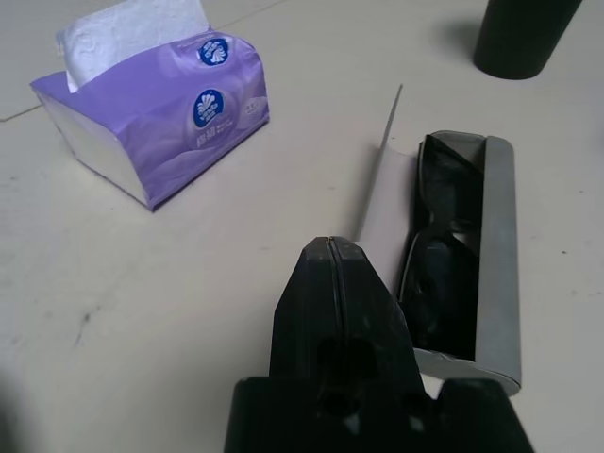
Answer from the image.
Prompt: Checking: how far is the sunglasses located at (444,255) from my camera right now (centimeters)? A rough figure will do. Use a full sentence.
Response: Measured from the camera, the sunglasses located at (444,255) is 18 centimeters away.

Prompt: Please tell me whether pixel (575,183) or pixel (43,428) is farther from the camera. Use a full sentence.
Response: Between pixel (575,183) and pixel (43,428), the more distant from the lens is pixel (575,183).

Prompt: quick check: pixel (363,268) or pixel (540,272) closer to cam? Use a full sentence.
Response: Between pixel (363,268) and pixel (540,272), the lens is nearest to pixel (363,268).

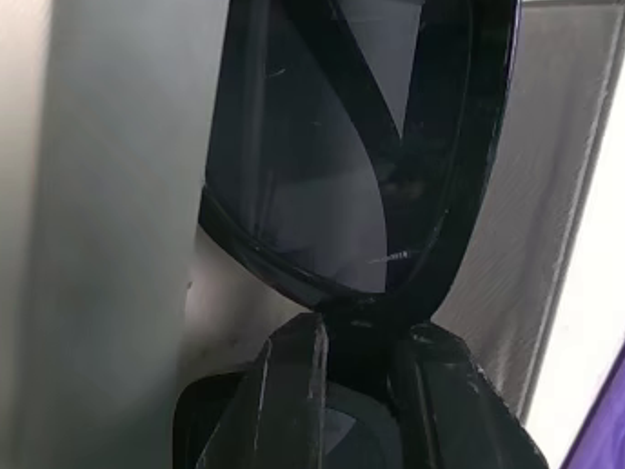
Prompt: Checking: how far is pixel (222,337) from my camera right now (centimeters)? A rough figure will do. Use a full sentence.
Response: Measured from the camera, pixel (222,337) is 15 centimeters away.

Prompt: Please tell me whether pixel (184,139) or pixel (540,439) is farther from the camera. Use a full sentence.
Response: Between pixel (184,139) and pixel (540,439), the more distant from the lens is pixel (540,439).

